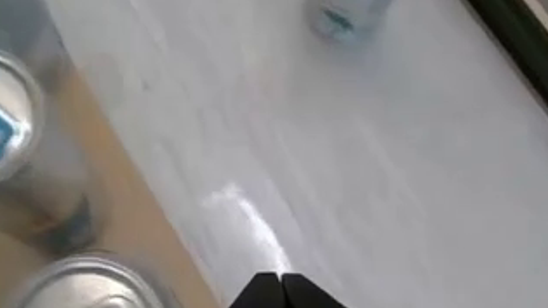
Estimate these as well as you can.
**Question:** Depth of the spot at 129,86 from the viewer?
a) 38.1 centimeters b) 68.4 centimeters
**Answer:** a

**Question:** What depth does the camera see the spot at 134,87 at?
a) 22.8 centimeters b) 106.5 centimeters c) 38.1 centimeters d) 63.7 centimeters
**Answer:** c

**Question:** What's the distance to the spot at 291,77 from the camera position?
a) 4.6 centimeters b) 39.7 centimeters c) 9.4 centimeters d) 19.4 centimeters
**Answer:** b

